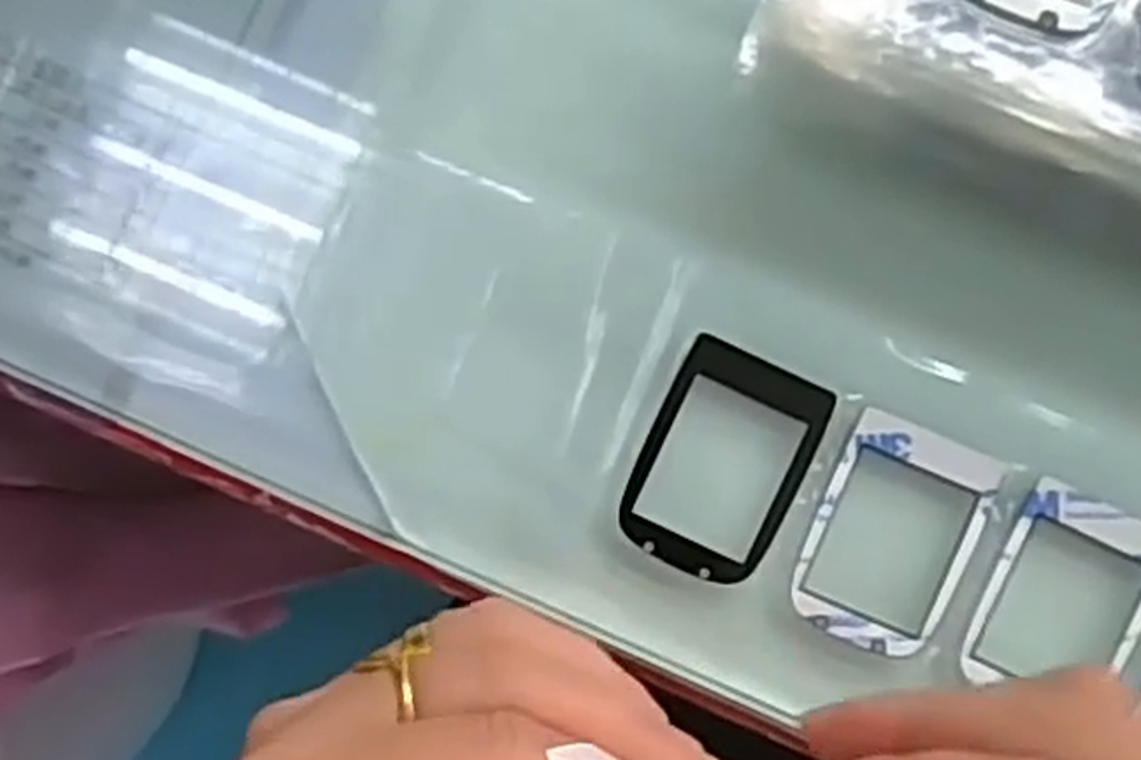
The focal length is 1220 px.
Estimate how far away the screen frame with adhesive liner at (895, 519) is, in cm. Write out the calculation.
Opposite edges: (938, 434), (842, 644)
True size ~ 5.2 cm
Size in pixels = sqrt((938 - 842)**2 + (644 - 434)**2) = 231 px
Distance = focal length * true size / size in pixels = 1220 * 5.2 / 231 = 27.5 cm
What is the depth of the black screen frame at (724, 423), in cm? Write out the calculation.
Opposite edges: (775, 363), (676, 570)
True size ~ 5.2 cm
Size in pixels = sqrt((775 - 676)**2 + (570 - 363)**2) = 229 px
Distance = focal length * true size / size in pixels = 1220 * 5.2 / 229 = 27.7 cm
